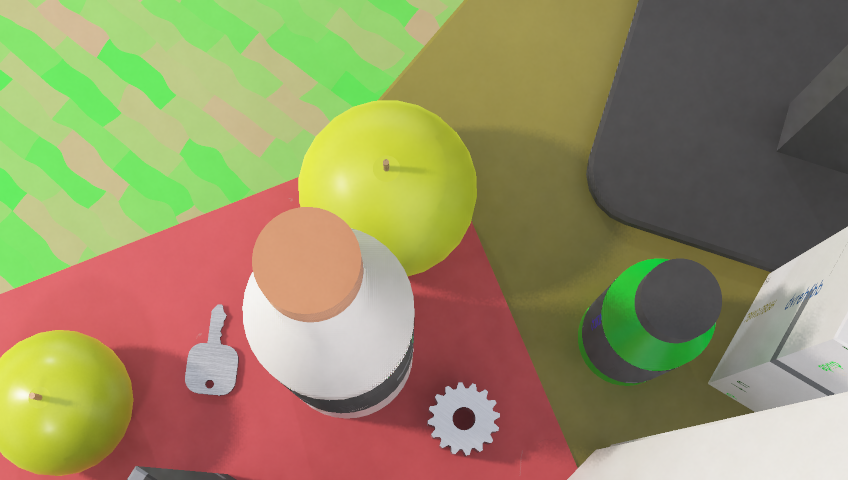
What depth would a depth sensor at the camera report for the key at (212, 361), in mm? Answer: 557
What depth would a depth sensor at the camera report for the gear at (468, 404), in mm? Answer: 539
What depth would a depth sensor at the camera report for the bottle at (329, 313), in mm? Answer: 340
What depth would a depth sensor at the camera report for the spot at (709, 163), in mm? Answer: 573
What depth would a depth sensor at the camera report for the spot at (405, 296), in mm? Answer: 419
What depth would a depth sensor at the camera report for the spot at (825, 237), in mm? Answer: 566
